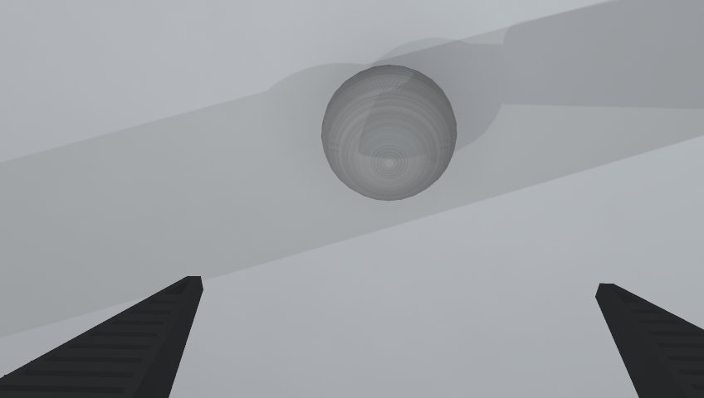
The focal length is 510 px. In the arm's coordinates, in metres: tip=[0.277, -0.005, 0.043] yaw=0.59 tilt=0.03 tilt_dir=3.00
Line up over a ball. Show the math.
Ball: at (388, 133)
Spot straight below the gripper: (393, 175)
Gap right in the image ~ -0.002 m
Gap up in the image ~ 0.017 m
Image right, in the arm's axes = (cos(yaw), sin(yaw)) = (cos(0.59), sin(0.59)) = (0.831, 0.556)
Image up, in the arm's axes = (-sin(yaw), cos(yaw)) = (-0.556, 0.831)
Move = gap right * image right + gap up * image up = -0.002 * (0.831, 0.556) + 0.017 * (-0.556, 0.831) = (-0.011, 0.013) m
Target = tip + move = (0.277, -0.005) + (-0.011, 0.013) = (0.266, 0.008) m
Distance to move = sqrt((-0.011)**2 + 0.013**2) = 0.017 m
Already lined up (within 0.02 m)? 0.017 < 0.02, so yes
